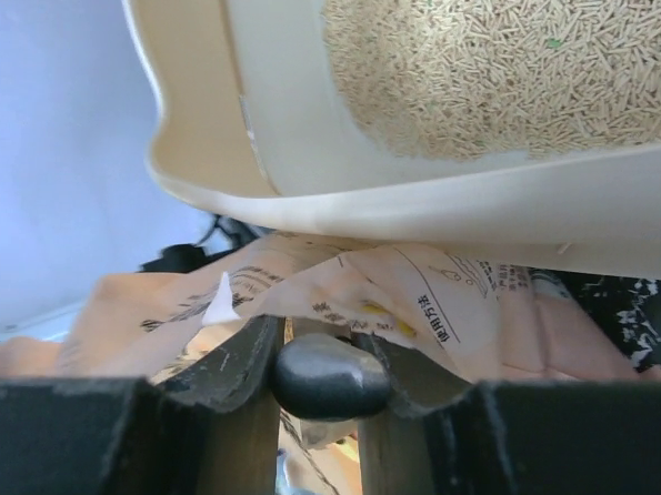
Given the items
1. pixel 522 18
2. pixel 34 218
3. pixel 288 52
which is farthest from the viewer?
pixel 34 218

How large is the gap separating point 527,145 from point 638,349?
0.112m

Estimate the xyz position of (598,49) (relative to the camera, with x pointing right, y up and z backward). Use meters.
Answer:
(0.109, 0.081, -0.177)

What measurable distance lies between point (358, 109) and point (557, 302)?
0.193 m

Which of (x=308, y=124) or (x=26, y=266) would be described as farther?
(x=26, y=266)

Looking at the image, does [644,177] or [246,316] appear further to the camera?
[246,316]

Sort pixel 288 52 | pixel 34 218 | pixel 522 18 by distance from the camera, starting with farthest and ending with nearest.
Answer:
pixel 34 218 → pixel 288 52 → pixel 522 18

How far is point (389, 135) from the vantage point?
0.310 meters

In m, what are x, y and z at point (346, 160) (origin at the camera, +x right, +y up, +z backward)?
(0.012, 0.066, -0.332)

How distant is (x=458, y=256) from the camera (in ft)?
0.563

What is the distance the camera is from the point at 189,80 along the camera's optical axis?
0.887 feet

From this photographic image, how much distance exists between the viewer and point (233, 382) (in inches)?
2.98

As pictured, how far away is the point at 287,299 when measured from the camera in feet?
0.434

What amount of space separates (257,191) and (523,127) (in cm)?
16.7

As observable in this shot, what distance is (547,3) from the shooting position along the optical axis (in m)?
0.185

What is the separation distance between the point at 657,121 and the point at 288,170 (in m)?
0.214

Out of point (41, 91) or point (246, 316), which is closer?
point (246, 316)

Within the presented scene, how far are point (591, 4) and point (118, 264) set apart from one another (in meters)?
0.810

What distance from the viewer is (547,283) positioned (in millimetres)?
231

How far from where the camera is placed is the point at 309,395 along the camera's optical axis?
3.55 inches

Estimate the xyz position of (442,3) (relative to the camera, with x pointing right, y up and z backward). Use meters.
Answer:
(0.057, 0.125, -0.222)

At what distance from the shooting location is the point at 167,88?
0.845 feet

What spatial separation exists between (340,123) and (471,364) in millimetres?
234
